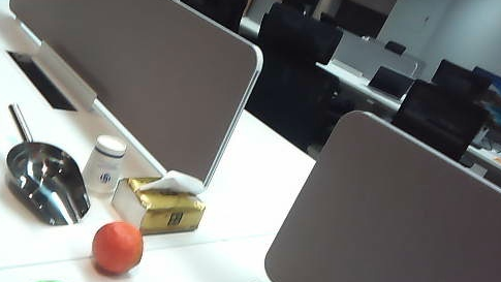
Lengthwise, the white jar at (100,170) comes in at around 10.5 cm.
Comparing the metal scoop at (45,178) and the orange fruit at (119,240), the more distant object is the metal scoop.
The orange fruit at (119,240) is approximately 7.0 cm in width.
